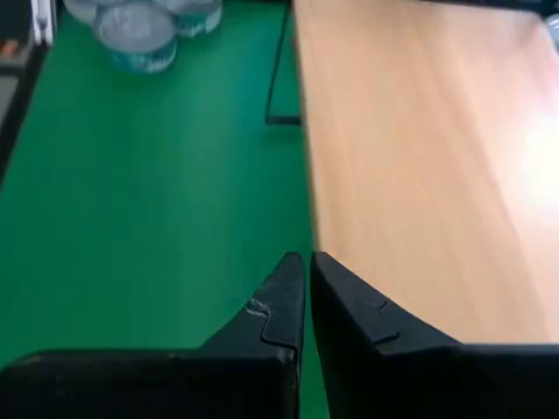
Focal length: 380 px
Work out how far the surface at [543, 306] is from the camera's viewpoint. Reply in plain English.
Its depth is about 19.3 cm.
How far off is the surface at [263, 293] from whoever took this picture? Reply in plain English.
Roughly 7.8 cm.
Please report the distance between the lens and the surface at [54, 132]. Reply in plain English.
Close to 36.8 cm.
